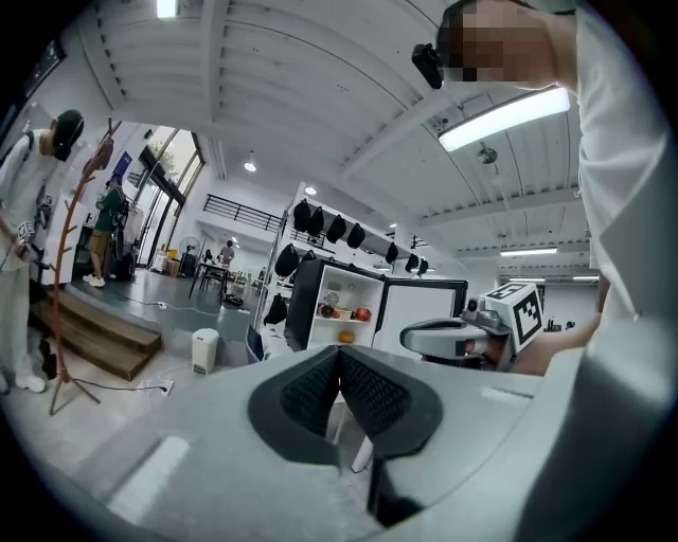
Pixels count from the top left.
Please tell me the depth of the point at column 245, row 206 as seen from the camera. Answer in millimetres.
5864 millimetres
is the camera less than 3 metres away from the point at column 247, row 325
yes
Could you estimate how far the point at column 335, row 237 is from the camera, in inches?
58.2 inches
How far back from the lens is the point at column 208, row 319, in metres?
1.958 metres
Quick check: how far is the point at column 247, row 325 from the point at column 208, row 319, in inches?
24.5 inches
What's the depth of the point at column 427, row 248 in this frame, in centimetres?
459.9 centimetres
